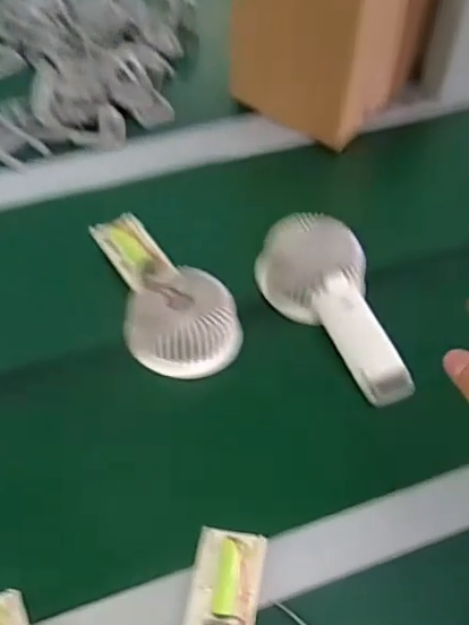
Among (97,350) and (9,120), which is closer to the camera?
(97,350)

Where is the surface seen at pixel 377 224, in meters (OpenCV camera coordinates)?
(0.159, -0.091, 0.767)

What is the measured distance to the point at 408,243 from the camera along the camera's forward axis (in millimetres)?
763

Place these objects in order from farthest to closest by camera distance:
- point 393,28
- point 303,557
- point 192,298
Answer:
point 393,28 > point 192,298 > point 303,557

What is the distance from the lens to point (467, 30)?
728mm

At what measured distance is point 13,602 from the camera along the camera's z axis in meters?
0.384

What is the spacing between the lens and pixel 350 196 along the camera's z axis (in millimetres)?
757

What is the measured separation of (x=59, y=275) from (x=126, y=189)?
11.9 centimetres

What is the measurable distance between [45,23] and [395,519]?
668 mm

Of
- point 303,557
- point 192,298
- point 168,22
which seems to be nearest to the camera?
point 303,557

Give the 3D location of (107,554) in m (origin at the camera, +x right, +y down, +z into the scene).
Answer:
(-0.111, 0.208, 0.543)

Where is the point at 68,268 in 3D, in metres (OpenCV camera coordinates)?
(-0.183, -0.042, 0.764)

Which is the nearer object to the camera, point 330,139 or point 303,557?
point 303,557

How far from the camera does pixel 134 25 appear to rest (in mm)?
813

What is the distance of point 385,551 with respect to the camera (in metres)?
0.426

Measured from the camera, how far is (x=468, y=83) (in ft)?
2.594

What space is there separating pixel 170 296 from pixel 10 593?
25.7 cm

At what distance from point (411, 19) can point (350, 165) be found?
0.471ft

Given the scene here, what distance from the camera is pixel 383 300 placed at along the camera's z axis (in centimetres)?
77.5

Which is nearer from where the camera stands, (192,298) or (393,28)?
(192,298)

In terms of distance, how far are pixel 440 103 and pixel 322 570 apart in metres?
0.550

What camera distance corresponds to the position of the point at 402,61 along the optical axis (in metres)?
0.767

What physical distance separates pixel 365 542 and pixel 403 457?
0.322m
